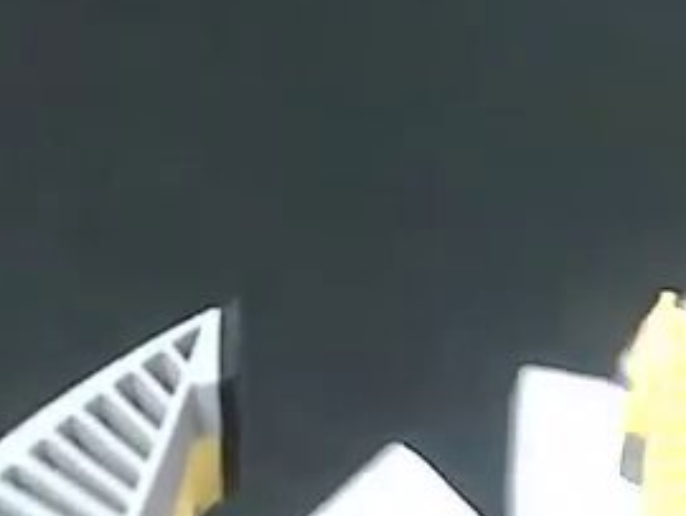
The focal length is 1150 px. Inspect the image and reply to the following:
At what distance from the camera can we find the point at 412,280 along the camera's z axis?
1.168ft

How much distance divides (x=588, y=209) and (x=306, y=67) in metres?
0.11

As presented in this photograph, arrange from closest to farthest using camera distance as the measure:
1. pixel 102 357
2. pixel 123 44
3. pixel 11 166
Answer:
pixel 102 357 < pixel 11 166 < pixel 123 44

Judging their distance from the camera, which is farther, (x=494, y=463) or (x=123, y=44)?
(x=123, y=44)

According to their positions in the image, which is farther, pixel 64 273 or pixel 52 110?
pixel 52 110

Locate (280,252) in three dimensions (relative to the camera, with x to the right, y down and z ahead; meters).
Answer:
(-0.019, -0.002, 0.351)

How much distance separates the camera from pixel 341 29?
40.8 cm

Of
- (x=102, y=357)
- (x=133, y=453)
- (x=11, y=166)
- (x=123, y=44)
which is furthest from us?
(x=123, y=44)

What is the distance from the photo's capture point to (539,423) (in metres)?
0.33

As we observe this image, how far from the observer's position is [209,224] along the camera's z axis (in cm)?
35.2

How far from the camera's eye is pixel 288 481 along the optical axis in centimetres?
31.3

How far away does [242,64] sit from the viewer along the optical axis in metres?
0.39

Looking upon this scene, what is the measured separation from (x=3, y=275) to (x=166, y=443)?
0.24 meters

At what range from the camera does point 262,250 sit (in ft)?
1.15

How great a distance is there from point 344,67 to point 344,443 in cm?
13.8

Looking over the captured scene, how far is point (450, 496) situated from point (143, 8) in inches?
7.71

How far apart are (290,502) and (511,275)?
104mm

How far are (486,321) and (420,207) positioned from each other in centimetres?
4.4

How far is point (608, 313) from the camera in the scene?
36.5 centimetres

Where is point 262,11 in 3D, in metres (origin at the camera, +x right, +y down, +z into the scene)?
(-0.028, -0.088, 0.405)

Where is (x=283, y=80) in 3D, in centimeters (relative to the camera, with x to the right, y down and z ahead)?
(-2.0, -6.0, 38.9)

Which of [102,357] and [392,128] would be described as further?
[392,128]

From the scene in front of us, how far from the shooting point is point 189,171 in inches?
14.19
